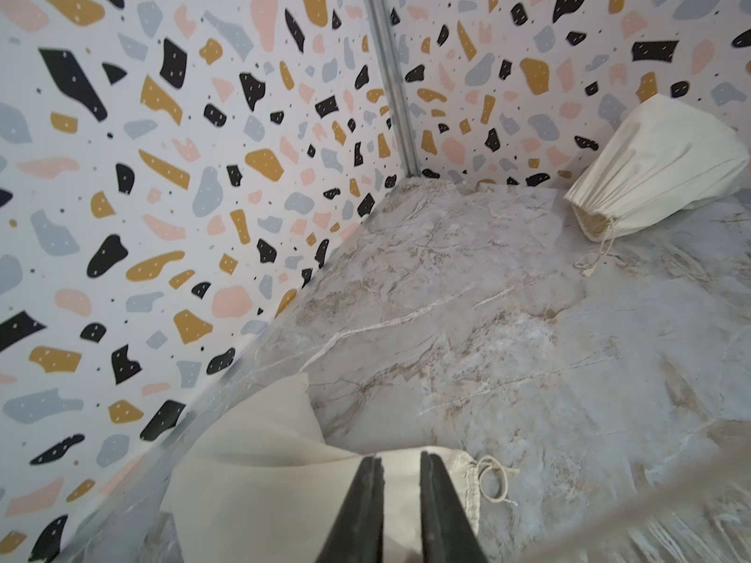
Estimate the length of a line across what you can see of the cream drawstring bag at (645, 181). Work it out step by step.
Real span ≈ 13.1 cm
Opposite edges: (616, 131), (666, 216)
Span in the image = √((666 − 616)² + (216 − 131)²) = 99 px
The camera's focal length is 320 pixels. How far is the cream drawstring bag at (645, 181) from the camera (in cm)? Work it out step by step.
Depth = focal length × real span / span in the image = 320 × 13.1 / 99 = 42.3 cm
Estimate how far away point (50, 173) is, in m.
0.303
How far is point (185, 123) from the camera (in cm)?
38.6
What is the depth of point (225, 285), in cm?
46.5
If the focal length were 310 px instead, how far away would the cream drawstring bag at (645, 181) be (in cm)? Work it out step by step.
Depth = focal length × real span / span in the image = 310 × 13.1 / 99 = 41.0 cm
